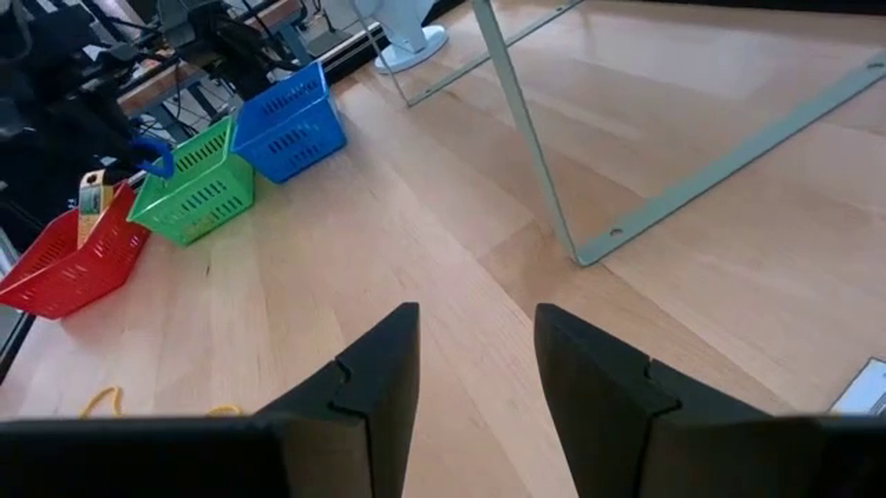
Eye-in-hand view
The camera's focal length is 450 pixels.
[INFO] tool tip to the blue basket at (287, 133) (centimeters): 39.7
